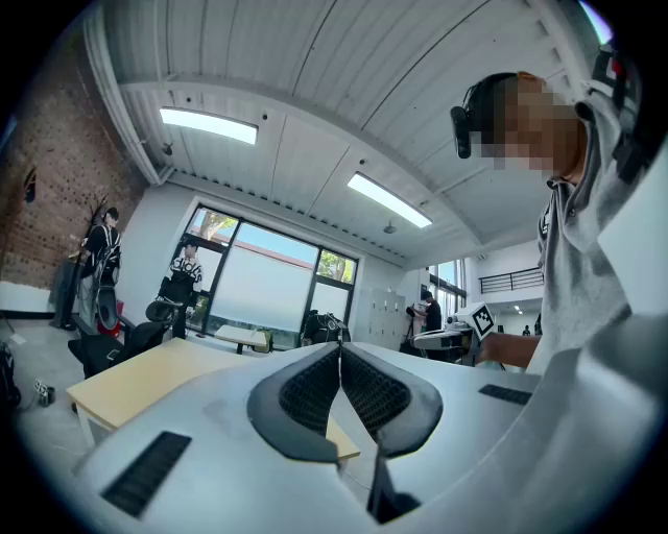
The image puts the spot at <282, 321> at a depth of 284 cm.
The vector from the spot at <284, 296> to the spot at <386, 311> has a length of 202 cm.
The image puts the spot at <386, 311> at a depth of 295 cm.
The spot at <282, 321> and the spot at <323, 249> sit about 173 cm from each other.
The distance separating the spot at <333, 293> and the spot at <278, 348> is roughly 158 cm.
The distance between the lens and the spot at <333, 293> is 338 cm.
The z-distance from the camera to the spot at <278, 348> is 267 cm.
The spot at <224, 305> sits 244 cm from the camera.
